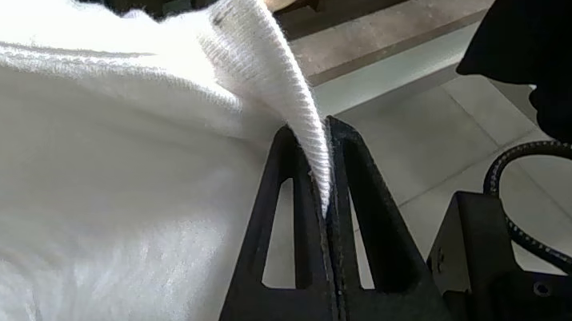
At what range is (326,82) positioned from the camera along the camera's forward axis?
3.586 feet

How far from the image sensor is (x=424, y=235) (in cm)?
114.4

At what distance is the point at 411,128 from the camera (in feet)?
4.27

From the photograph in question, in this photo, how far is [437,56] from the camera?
1.29 m

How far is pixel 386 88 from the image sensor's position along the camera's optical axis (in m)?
1.26

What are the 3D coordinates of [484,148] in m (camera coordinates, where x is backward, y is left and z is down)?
(-1.303, -0.492, -0.028)

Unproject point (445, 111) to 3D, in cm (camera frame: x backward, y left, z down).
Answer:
(-135.3, -41.0, -12.6)

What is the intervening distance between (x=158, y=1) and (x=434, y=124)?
2.569 feet

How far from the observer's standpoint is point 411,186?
3.958ft

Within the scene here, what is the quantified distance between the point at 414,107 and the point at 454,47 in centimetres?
17.7

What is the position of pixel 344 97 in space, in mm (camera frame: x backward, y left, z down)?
(-1178, -131, -143)

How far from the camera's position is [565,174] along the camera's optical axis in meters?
1.31

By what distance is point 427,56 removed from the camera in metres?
1.26

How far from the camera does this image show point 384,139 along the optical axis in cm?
127.1

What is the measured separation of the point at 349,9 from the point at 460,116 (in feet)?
1.58
